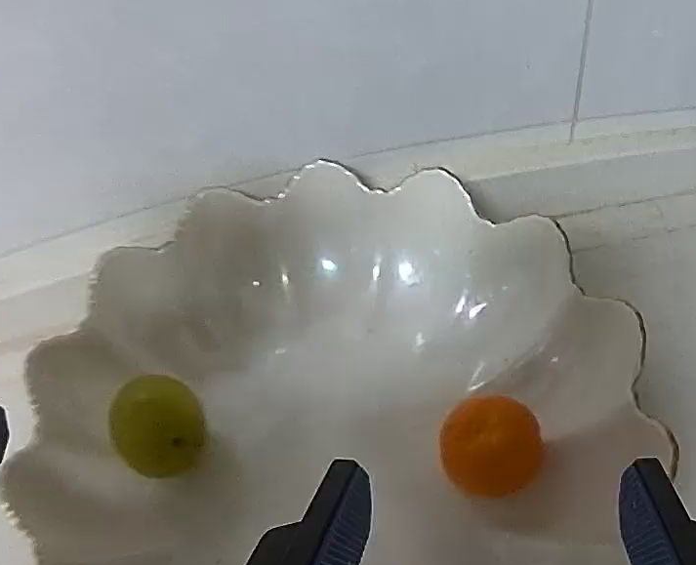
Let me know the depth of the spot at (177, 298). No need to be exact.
12 in
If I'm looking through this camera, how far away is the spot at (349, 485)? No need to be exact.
4 in
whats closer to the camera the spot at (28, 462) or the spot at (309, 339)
The spot at (28, 462)
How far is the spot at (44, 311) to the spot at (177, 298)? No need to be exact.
5 in
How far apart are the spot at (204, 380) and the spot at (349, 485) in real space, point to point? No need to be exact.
9 in
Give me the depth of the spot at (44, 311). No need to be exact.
14 in
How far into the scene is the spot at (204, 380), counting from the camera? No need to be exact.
12 in
